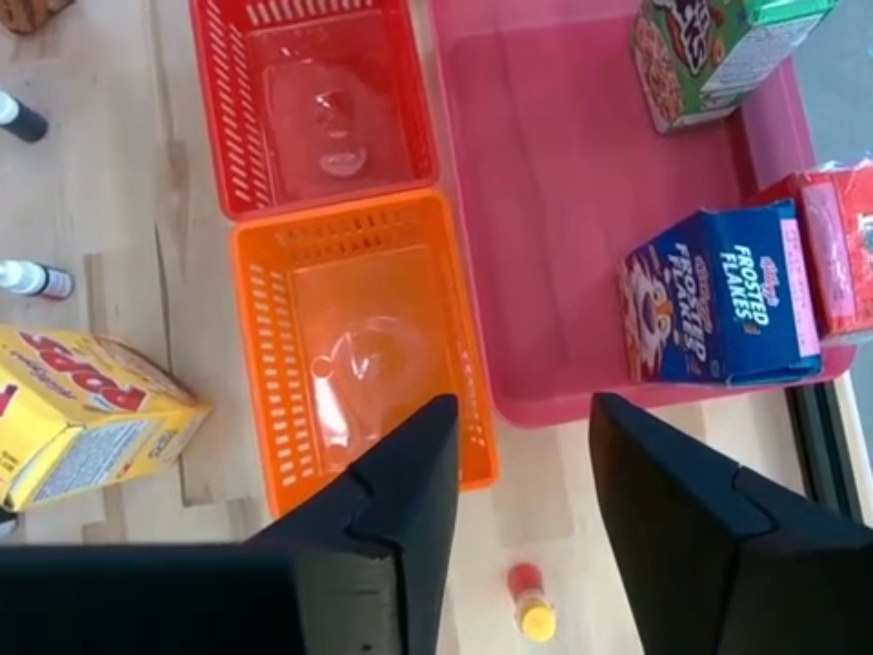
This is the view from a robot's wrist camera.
Distance to the camera of the pink-red carton at pixel (857,246), compared with the pink tray at pixel (557,257): closer.
With respect to the pink tray at pixel (557,257), the pink-red carton at pixel (857,246) is positioned to the right in the frame.
